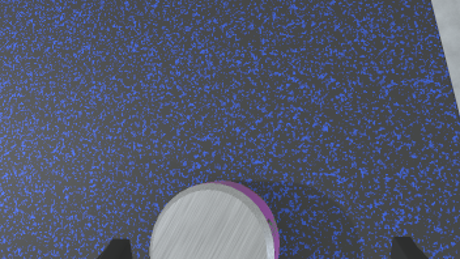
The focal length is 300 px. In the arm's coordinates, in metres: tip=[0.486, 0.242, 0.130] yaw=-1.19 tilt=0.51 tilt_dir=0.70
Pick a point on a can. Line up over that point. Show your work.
Can: at (214, 251)
Where the gripper would land: (289, 203)
Gap right in the picture: about -0.046 m
Gap up in the picture: about -0.025 m
Picture right, in the arm's axes = (cos(yaw), sin(yaw)) = (cos(-1.19), sin(-1.19)) = (0.372, -0.928)
Picture up, in the arm's axes = (-sin(yaw), cos(yaw)) = (0.928, 0.372)
Move = gap right * picture right + gap up * picture up = -0.046 * (0.372, -0.928) + (-0.025) * (0.928, 0.372) = (-0.040, 0.033) m
Target = tip + move = (0.486, 0.242) + (-0.040, 0.033) = (0.446, 0.275) m
Length of the move = sqrt((-0.040)^2 + 0.033^2) = 0.052 m
Lined up already (within 0.02 m)? 0.052 >= 0.02, so no
